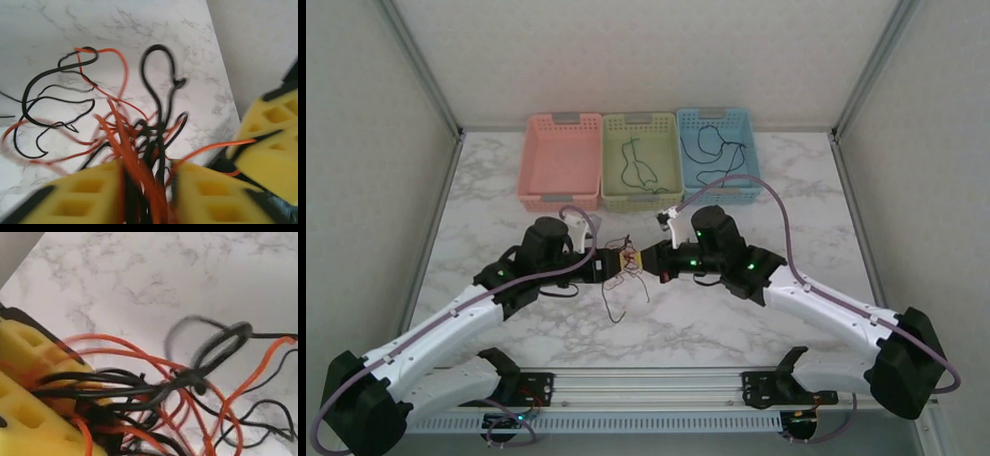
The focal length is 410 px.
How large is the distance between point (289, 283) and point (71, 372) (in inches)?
10.08

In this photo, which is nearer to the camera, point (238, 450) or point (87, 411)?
point (87, 411)

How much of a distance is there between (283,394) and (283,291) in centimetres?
8.9

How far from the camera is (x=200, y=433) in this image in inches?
12.61

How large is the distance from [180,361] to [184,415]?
0.174ft

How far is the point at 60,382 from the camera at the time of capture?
0.134 meters

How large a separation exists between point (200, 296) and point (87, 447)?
29.2cm

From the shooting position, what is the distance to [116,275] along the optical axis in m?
0.468

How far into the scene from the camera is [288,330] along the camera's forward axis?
0.328m

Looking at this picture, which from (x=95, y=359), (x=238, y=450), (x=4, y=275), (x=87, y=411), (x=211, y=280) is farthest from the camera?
(x=4, y=275)

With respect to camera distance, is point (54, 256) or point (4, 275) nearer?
point (54, 256)

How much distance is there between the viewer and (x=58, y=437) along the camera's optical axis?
0.353ft

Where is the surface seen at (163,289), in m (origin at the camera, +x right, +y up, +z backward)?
(0.013, 0.054, -0.417)

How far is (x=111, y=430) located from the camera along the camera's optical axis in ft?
0.430

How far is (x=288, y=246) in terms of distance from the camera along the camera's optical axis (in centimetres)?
36.5

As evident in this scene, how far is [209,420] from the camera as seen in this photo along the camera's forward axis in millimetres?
324

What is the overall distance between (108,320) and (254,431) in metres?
0.201

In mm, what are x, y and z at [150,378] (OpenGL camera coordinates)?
(0, -31, -372)

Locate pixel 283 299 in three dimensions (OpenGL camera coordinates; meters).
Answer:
(0.103, 0.034, -0.343)

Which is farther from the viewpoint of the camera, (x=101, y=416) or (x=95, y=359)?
(x=95, y=359)

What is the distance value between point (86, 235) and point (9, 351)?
42.5 centimetres

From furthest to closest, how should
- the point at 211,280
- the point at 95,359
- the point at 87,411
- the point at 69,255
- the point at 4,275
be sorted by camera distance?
1. the point at 4,275
2. the point at 69,255
3. the point at 95,359
4. the point at 211,280
5. the point at 87,411

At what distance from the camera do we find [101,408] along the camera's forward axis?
0.132m
